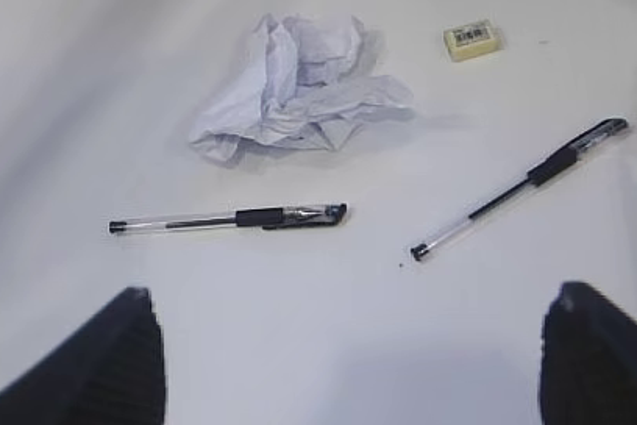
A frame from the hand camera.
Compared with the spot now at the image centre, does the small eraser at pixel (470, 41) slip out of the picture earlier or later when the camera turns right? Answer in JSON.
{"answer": "later"}
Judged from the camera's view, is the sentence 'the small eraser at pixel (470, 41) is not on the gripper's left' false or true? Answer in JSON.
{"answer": "true"}
